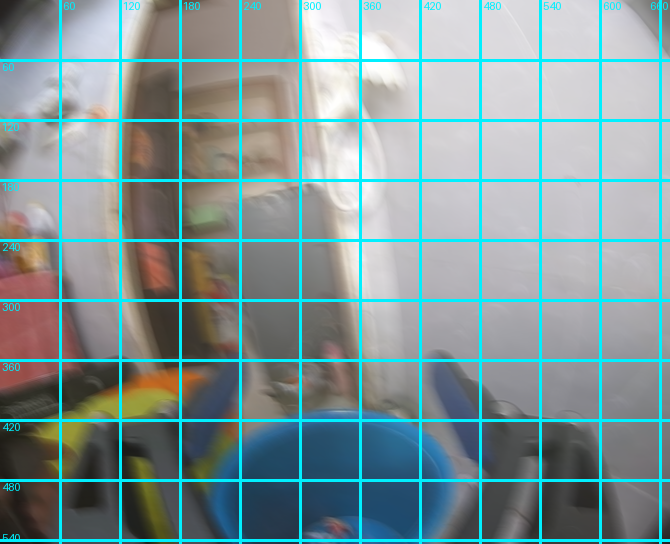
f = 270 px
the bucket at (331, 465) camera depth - 342 millimetres
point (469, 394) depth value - 77 millimetres
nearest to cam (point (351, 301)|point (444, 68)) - point (444, 68)
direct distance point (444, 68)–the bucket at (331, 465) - 755 millimetres
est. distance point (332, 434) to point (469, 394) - 332 millimetres
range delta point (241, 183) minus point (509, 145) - 1569 millimetres
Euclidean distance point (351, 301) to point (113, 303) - 757 millimetres
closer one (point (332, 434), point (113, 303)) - point (332, 434)
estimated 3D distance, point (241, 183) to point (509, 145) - 1921 millimetres
